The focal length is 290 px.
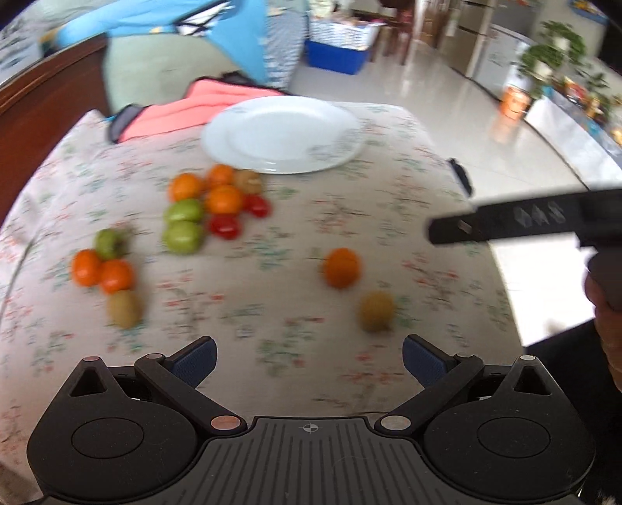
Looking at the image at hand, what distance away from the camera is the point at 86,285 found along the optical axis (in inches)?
7.38

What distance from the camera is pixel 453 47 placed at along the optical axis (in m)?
2.300

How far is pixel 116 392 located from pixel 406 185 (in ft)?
1.077

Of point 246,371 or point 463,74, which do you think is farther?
point 463,74

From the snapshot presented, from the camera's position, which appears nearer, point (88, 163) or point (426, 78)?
point (88, 163)

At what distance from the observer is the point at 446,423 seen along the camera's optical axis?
0.056 metres

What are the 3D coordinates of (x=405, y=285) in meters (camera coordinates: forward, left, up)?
(0.234, -0.078, -0.014)

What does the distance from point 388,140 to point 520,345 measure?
1.041 feet

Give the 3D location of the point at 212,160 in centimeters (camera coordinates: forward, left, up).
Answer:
(31.0, 11.7, 12.7)

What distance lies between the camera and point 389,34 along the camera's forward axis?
6.588 ft

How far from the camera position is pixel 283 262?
23.1 cm

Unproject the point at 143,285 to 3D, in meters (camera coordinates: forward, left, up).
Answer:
(0.206, 0.136, -0.014)

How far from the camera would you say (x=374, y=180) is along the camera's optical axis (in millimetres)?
314

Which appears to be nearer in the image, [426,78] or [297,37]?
[297,37]

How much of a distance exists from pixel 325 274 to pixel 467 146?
4.430ft

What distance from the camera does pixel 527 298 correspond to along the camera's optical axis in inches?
26.61

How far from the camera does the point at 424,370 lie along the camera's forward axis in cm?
11.2

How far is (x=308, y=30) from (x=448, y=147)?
1185 mm

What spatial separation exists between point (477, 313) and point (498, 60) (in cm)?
288.9

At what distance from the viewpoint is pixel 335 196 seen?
28.3cm

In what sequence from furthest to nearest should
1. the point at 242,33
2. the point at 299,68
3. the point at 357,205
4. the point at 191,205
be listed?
1. the point at 299,68
2. the point at 242,33
3. the point at 357,205
4. the point at 191,205

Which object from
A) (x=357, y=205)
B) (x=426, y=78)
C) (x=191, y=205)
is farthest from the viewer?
(x=426, y=78)

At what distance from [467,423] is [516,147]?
1933 mm
